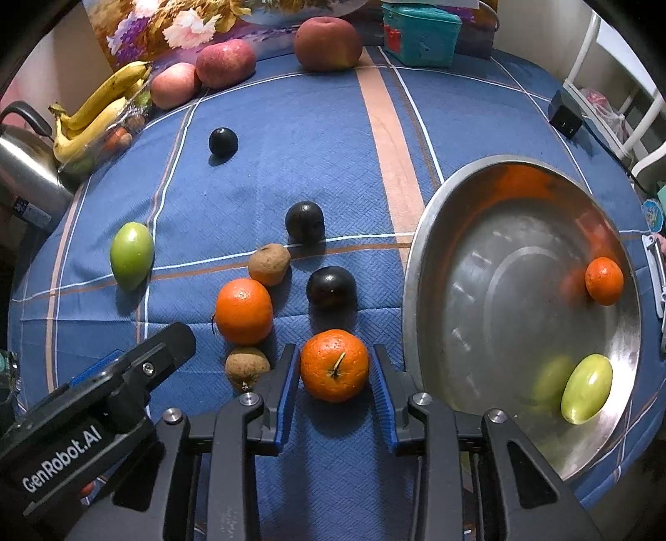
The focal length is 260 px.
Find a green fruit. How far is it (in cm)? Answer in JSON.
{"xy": [132, 250], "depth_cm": 14.5}
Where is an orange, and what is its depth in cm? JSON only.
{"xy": [334, 357], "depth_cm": 11.4}
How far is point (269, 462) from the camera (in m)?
0.126
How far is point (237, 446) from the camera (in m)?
0.056
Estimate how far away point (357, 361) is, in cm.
11.7
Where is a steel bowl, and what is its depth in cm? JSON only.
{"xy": [500, 316], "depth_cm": 13.6}
